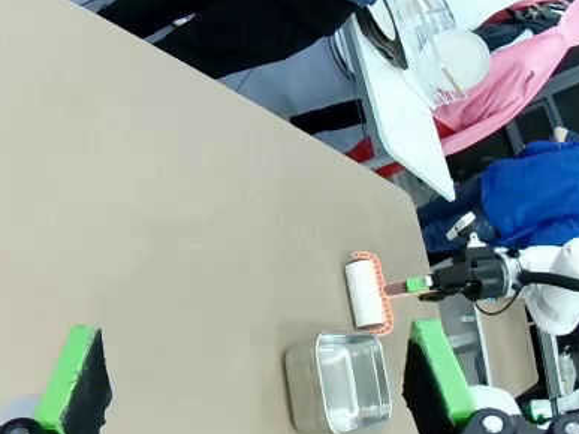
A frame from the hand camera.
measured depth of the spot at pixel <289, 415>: 62 centimeters.
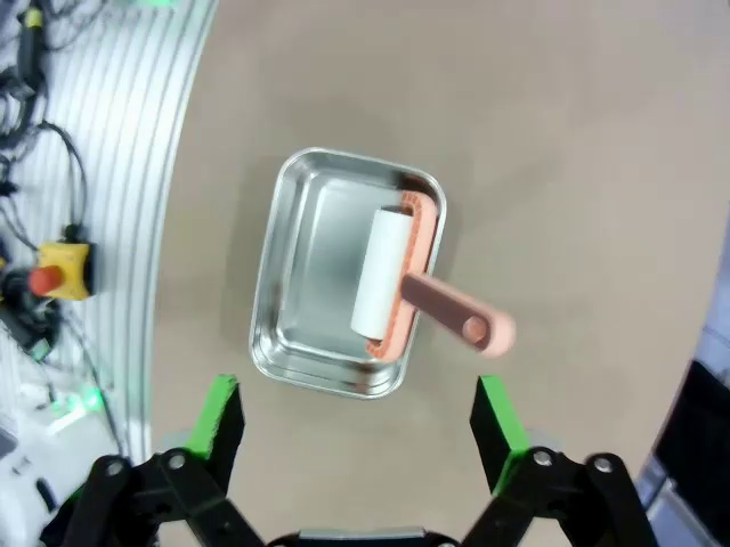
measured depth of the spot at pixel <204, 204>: 36 centimeters.
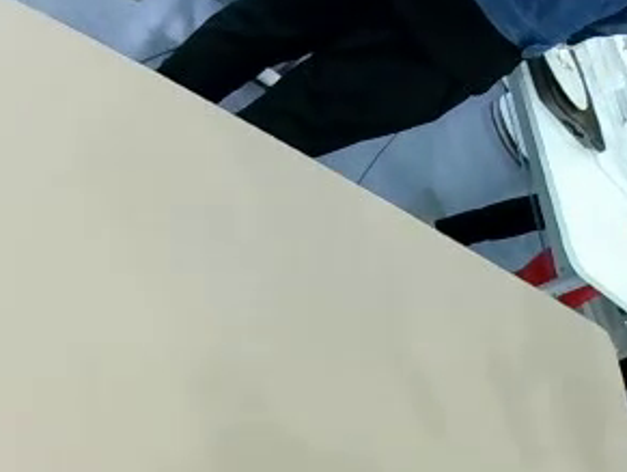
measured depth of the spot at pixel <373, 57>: 116 centimeters.
